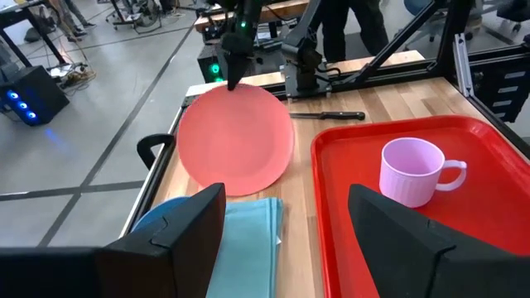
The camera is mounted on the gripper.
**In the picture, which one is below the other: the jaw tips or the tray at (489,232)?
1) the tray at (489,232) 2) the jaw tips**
1) the tray at (489,232)

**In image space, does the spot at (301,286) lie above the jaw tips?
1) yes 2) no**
2) no

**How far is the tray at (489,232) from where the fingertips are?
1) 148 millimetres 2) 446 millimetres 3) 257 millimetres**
2) 446 millimetres

